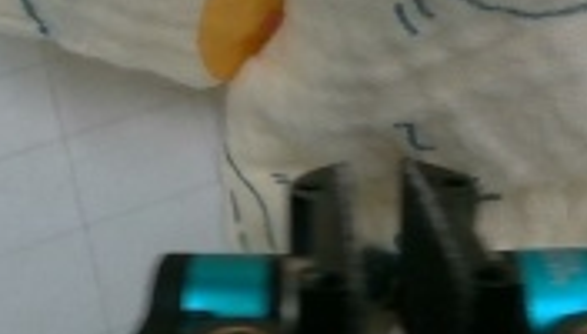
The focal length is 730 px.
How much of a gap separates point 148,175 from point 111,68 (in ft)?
0.086

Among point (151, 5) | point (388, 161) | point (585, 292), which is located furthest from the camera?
point (151, 5)

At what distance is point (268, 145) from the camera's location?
0.103 meters

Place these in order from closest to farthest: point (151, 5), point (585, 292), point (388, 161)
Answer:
point (585, 292) → point (388, 161) → point (151, 5)

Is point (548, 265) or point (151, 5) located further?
point (151, 5)

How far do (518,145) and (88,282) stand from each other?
69 mm

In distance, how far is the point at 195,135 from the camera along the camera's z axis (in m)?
0.129

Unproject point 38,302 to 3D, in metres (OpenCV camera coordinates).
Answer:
(-0.040, 0.021, 0.114)

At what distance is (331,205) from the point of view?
0.279ft

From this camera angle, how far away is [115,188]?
0.408 ft

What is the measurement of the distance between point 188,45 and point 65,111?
0.029 meters

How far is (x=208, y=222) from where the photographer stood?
114mm

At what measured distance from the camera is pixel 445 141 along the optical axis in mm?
94

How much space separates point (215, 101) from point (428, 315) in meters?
0.066

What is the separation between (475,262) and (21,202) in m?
0.082

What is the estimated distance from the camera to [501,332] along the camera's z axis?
7.2 cm

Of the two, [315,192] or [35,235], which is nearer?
[315,192]

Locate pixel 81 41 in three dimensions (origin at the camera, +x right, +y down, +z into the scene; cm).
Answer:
(-3.6, -2.1, 12.6)

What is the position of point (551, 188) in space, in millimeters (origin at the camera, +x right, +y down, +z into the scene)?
(34, 3, 96)

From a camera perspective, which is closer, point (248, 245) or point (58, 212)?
point (248, 245)

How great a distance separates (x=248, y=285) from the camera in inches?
3.02

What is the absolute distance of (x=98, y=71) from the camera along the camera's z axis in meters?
0.139

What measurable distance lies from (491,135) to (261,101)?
0.032m
